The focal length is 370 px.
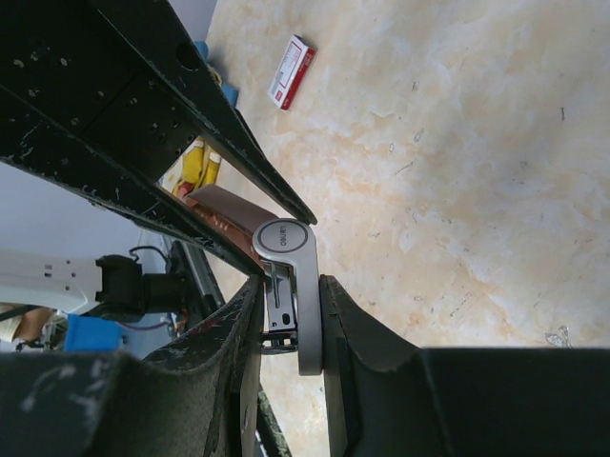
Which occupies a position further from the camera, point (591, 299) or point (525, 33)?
point (525, 33)

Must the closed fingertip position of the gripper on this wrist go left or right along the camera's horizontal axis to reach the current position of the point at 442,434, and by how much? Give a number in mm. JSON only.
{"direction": "right", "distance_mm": 17}

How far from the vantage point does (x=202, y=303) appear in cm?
54.2

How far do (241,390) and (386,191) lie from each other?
9.23 inches

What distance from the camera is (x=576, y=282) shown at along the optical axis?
0.609 ft

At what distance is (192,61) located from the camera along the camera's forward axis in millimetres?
130

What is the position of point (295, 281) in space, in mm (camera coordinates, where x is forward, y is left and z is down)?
(138, 3, 18)

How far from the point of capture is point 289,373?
0.375 m

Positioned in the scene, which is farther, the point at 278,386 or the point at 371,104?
the point at 278,386

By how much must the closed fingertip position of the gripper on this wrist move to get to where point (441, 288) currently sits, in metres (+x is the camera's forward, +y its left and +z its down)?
(0.097, -0.094, 0.018)

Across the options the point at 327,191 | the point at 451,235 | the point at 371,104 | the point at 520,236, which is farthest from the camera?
the point at 327,191

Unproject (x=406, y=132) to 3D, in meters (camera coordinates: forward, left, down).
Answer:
(0.277, -0.076, -0.074)

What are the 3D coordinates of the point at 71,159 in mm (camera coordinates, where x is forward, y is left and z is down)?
(121, 77, -24)

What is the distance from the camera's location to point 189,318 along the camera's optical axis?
57.3 cm

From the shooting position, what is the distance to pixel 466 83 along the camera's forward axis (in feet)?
0.791

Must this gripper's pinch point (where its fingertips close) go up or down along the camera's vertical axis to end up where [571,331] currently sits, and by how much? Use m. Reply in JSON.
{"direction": "down", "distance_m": 0.030}

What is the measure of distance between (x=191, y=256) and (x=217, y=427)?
22.00 inches

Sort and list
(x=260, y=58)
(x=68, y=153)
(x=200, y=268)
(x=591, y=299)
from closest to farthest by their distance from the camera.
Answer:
1. (x=68, y=153)
2. (x=591, y=299)
3. (x=260, y=58)
4. (x=200, y=268)

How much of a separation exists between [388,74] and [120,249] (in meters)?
0.777

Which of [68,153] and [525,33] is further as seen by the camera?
[525,33]

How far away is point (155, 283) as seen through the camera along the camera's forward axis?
56.8cm

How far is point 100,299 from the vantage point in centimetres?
48.9

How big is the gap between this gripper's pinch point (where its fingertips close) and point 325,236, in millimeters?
197

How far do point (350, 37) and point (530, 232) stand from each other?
0.234 m

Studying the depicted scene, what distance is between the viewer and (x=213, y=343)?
3.18 inches

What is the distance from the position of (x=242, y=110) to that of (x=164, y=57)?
38.8 centimetres
